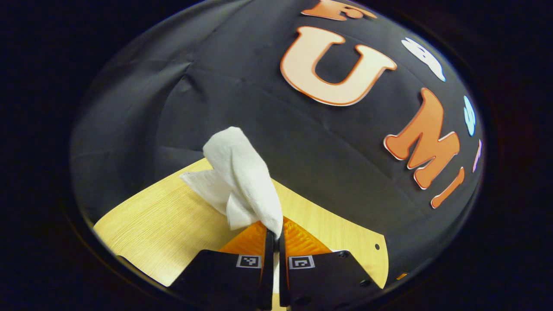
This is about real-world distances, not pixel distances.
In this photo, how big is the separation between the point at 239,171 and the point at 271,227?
63 millimetres

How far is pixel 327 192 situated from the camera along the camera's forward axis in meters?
0.52

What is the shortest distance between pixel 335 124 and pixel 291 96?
6.69 inches

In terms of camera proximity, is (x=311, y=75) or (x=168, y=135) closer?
(x=311, y=75)

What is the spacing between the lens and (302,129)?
1.435 ft

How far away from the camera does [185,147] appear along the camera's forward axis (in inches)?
21.86

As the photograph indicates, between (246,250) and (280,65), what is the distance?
1.653ft

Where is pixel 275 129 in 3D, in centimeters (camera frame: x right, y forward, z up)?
(-0.3, 46.9, 11.2)

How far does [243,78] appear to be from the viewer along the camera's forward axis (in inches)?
16.08

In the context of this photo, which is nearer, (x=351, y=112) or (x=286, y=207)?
(x=351, y=112)

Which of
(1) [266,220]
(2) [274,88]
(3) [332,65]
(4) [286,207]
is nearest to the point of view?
(1) [266,220]

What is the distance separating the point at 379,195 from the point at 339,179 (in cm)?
21.2

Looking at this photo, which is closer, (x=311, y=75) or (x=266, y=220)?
(x=266, y=220)

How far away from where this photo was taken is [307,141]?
0.45m

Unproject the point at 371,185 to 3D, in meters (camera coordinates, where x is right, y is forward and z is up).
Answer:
(0.361, 0.430, -0.116)

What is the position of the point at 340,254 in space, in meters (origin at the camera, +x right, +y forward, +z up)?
(0.038, 0.057, -0.066)

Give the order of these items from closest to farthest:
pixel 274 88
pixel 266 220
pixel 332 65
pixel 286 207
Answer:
pixel 266 220 → pixel 332 65 → pixel 274 88 → pixel 286 207

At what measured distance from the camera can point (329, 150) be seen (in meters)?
0.44

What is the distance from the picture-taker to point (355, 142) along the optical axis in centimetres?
38.7

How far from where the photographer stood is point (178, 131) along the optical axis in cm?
49.4

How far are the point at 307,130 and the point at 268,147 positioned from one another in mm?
161

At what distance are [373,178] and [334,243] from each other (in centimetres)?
36.9

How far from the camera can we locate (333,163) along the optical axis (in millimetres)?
454
